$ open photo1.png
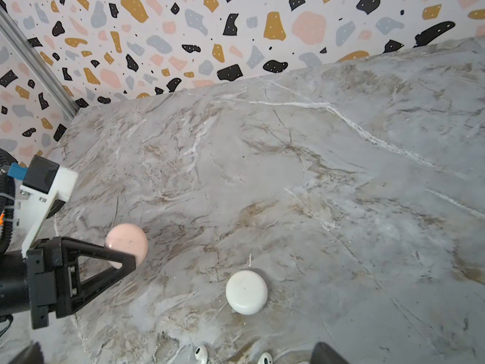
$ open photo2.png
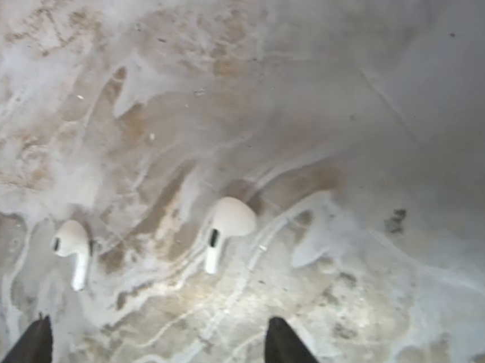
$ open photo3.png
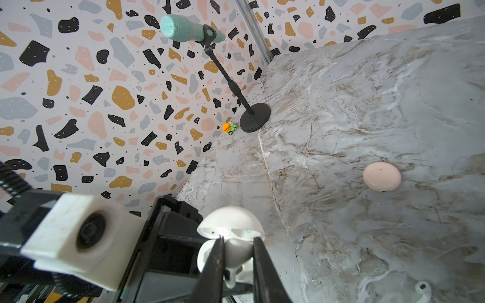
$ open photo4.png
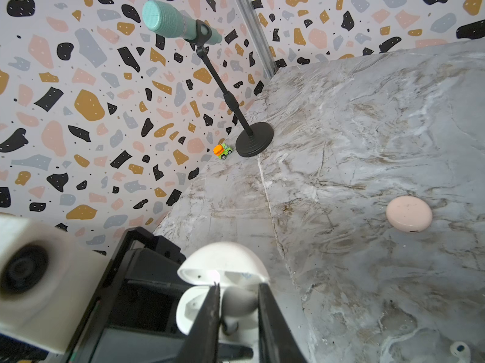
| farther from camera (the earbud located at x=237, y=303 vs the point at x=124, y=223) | the point at x=124, y=223 |
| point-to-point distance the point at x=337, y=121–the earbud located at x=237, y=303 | 46.6 cm |
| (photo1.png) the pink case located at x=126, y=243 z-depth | 28.8 cm |
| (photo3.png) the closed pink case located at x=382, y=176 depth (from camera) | 28.1 cm |
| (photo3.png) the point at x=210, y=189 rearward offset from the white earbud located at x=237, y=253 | 43.9 cm |
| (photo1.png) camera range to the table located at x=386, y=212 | 38.5 cm |
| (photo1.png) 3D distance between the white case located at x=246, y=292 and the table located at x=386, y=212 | 19.3 cm |
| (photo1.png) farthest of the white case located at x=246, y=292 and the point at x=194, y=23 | the point at x=194, y=23 |
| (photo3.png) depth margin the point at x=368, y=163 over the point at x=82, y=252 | 22.9 cm |
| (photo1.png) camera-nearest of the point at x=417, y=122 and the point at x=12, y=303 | the point at x=12, y=303 |
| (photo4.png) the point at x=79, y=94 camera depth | 46.9 cm |
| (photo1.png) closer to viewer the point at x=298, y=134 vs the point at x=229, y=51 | the point at x=298, y=134 |
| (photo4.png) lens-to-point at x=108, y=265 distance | 14.4 cm |
